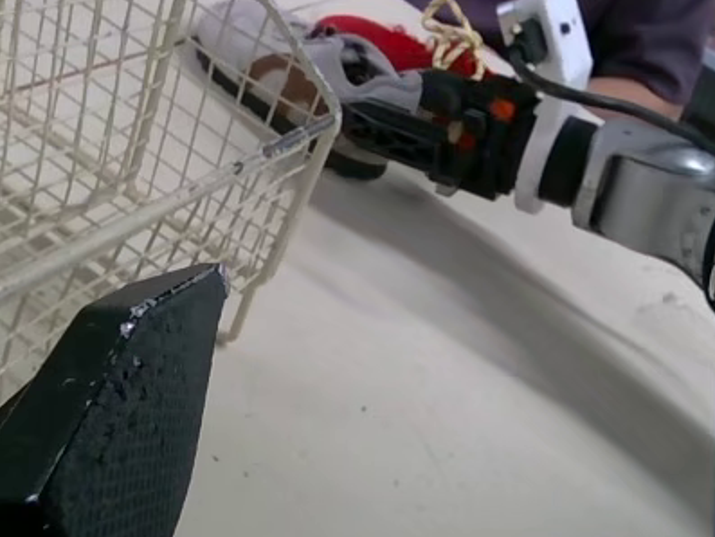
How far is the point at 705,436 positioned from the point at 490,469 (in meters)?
0.14

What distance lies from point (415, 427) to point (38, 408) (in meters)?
0.21

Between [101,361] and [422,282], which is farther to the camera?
[422,282]

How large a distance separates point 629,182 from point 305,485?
0.20m

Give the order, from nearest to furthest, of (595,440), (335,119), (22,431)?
(22,431) < (335,119) < (595,440)

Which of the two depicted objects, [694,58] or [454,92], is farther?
[694,58]

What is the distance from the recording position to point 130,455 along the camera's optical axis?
7.2 cm

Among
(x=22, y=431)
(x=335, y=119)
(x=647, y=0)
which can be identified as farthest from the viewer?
(x=647, y=0)

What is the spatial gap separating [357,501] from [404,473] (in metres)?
0.02

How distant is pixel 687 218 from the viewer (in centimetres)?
30.7

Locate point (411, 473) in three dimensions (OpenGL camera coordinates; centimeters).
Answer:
(1.9, -7.0, -24.8)

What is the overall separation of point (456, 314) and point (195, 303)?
9.60 inches

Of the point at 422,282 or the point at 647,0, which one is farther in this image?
the point at 647,0

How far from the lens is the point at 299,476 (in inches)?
8.99

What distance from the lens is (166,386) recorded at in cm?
8.0

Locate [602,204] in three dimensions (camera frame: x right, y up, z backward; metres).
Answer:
(0.117, 0.030, -0.332)

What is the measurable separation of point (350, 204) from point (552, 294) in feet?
0.38

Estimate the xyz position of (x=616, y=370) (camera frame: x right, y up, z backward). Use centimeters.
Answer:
(12.8, -5.0, -34.5)

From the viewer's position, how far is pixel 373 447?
25.0 centimetres

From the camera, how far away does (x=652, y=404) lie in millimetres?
336

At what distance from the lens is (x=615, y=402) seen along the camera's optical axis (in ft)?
1.07

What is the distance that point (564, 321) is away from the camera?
35.7cm

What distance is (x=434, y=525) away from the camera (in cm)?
23.5
